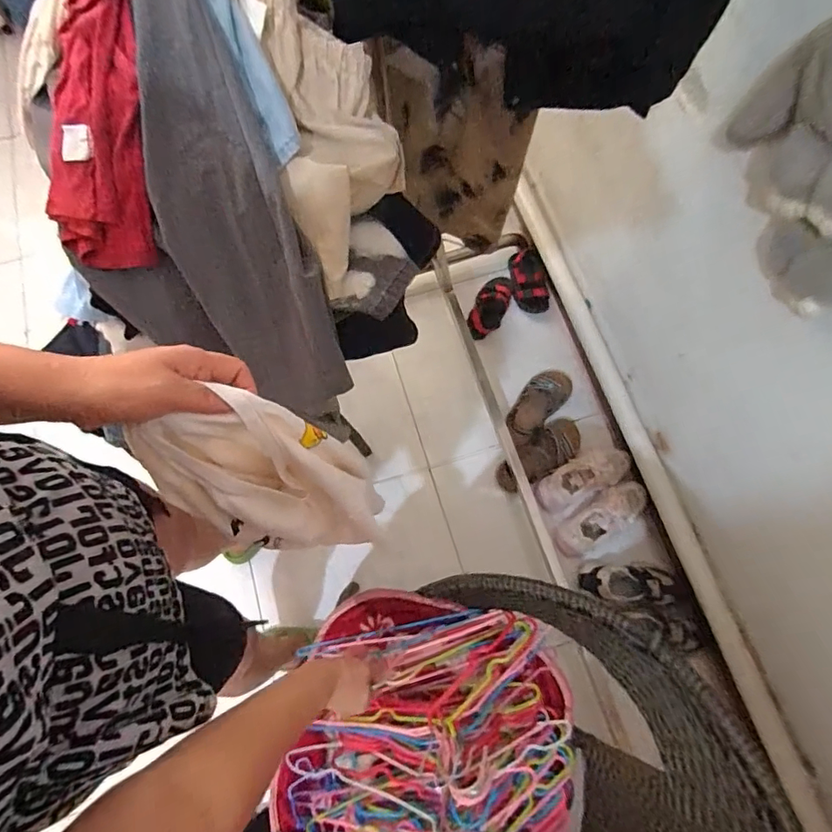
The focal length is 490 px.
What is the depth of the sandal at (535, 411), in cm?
129.7
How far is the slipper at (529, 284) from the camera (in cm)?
139.3
